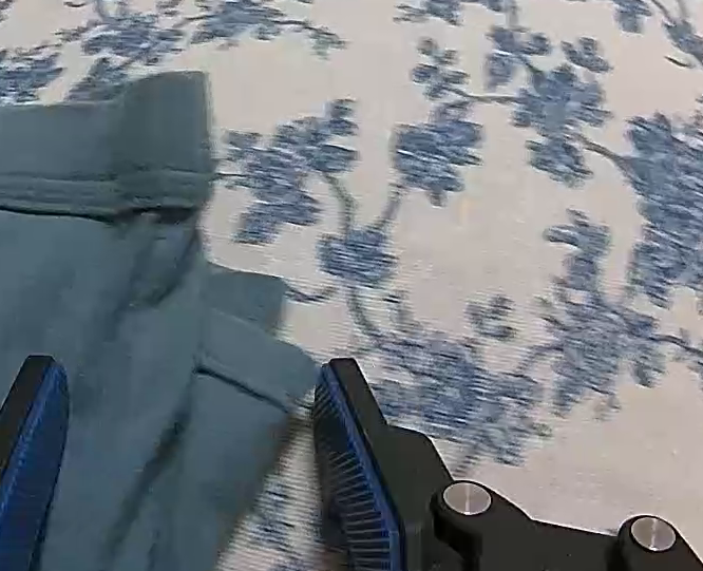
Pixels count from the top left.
the point at 138,383 distance from viewpoint = 0.130 m
sensor-to-point at 553,473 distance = 0.131 m
depth to the point at 34,372 = 0.103 m
